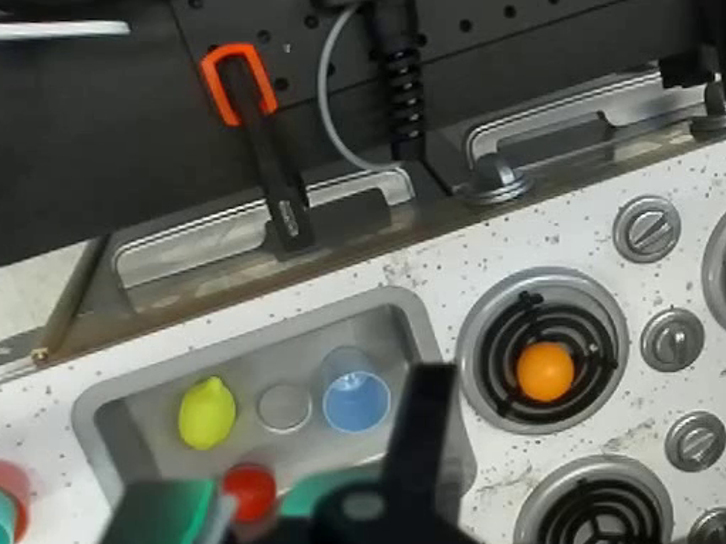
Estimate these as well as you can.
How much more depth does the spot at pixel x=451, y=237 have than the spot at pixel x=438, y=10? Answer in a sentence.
From the viewpoint, the spot at pixel x=451, y=237 is farther than the spot at pixel x=438, y=10 by approximately 19.4 cm.

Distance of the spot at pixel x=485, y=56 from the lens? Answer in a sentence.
The image puts the spot at pixel x=485, y=56 at a depth of 57.2 cm.

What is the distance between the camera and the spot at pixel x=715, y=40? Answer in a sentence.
By my estimate, the spot at pixel x=715, y=40 is 57.1 cm from the camera.

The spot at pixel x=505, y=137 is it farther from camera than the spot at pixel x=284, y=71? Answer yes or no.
yes

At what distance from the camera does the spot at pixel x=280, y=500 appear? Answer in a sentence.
By my estimate, the spot at pixel x=280, y=500 is 82.4 cm from the camera.

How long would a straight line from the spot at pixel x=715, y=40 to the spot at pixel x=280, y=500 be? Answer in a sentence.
The vector from the spot at pixel x=715, y=40 to the spot at pixel x=280, y=500 has a length of 47.6 cm.

